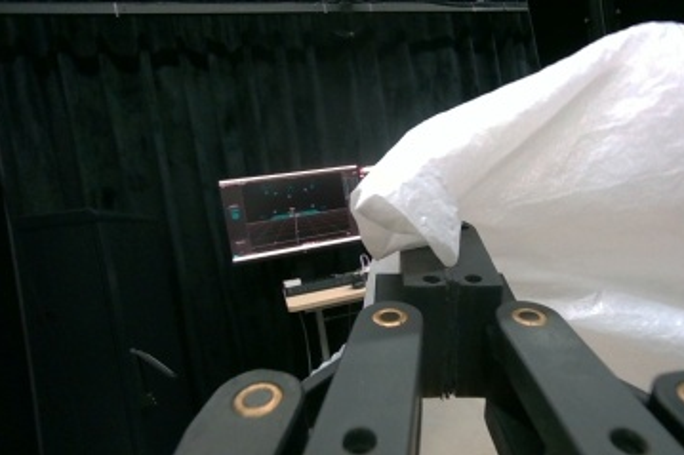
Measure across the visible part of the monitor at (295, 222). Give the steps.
True span ≈ 32.7 cm
Edge pixels: (289, 174), (299, 249)
Span in pixels = √((299 − 289)² + (249 − 174)²) = 76 px
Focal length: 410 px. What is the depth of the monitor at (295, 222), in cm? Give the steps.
Depth = focal length × true span / span in pixels = 410 × 32.7 / 76 = 176.4 cm
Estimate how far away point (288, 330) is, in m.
1.970
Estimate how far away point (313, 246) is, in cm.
179.5
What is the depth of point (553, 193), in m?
0.124
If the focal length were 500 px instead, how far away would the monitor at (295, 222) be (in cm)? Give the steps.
Depth = focal length × true span / span in pixels = 500 × 32.7 / 76 = 215.1 cm
